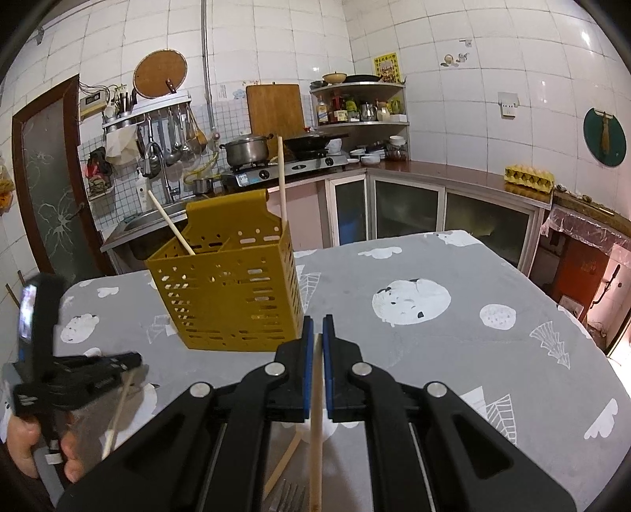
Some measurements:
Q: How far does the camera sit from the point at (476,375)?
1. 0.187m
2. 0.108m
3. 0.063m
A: 1. 0.187m
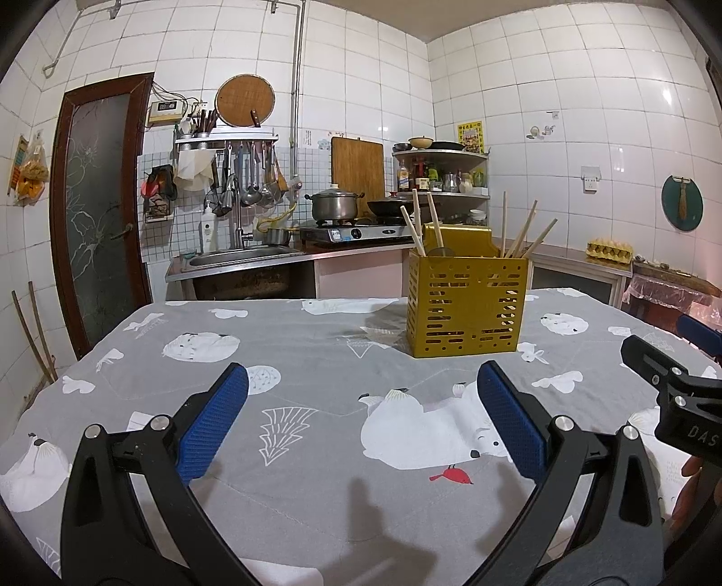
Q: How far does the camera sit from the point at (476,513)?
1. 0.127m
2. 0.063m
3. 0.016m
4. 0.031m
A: 1. 0.127m
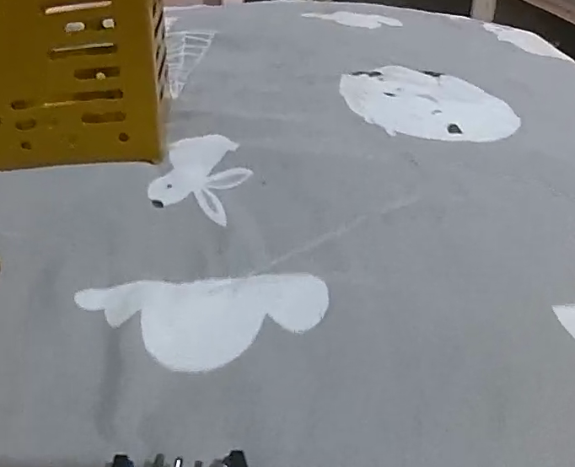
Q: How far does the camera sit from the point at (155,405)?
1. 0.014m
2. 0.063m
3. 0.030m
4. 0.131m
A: 4. 0.131m
